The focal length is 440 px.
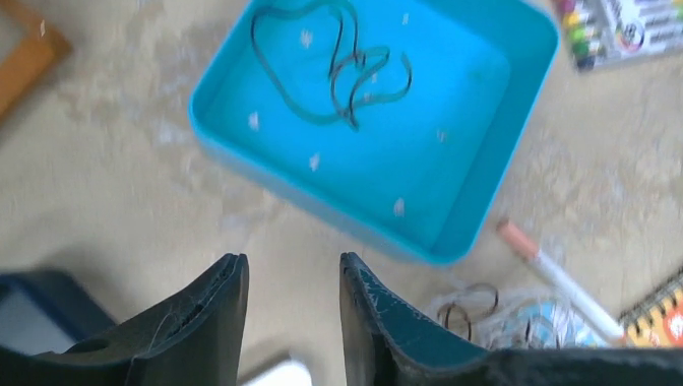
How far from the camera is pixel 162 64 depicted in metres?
0.29

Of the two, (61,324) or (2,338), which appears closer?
(61,324)

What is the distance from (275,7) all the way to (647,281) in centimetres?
35.0

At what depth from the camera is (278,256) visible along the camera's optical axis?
0.957 feet

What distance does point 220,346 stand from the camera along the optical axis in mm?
100

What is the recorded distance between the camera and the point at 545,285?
1.085 feet

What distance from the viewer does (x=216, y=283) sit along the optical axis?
4.21 inches

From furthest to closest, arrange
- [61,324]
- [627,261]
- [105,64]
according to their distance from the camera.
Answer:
[627,261], [105,64], [61,324]

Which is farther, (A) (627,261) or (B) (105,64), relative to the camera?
(A) (627,261)

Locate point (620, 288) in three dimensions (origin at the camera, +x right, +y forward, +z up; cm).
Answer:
(21.2, 34.4, -7.3)

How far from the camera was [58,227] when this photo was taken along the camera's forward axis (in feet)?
0.86

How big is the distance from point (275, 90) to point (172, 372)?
0.26 m

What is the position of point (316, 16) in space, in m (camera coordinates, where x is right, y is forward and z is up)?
(-0.019, 0.315, 0.128)

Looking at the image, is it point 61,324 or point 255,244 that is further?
point 255,244

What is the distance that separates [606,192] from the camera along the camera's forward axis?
0.35 meters

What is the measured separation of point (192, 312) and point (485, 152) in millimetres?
267

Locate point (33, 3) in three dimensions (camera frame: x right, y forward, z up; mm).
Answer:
(-206, 276, 127)

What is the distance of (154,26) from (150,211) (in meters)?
0.13

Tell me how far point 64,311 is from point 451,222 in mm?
238

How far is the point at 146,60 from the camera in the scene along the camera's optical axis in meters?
0.29

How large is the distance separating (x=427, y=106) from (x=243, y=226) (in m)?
0.16

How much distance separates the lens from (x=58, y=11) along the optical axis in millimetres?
279

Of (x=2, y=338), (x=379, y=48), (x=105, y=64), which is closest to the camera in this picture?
(x=2, y=338)
